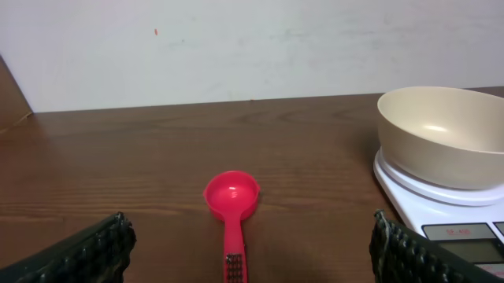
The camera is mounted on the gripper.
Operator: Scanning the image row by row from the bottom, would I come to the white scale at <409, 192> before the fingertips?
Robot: No.
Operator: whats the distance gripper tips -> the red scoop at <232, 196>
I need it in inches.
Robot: About 9 in.
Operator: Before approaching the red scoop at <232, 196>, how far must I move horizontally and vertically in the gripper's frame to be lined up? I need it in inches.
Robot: The alignment correction needed for the red scoop at <232, 196> in the tool frame is 1 in left and 5 in down.
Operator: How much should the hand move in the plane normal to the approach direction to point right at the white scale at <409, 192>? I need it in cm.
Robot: Move the gripper 18 cm right and 11 cm down.
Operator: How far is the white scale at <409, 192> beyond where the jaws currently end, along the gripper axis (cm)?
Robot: Looks like 17 cm.
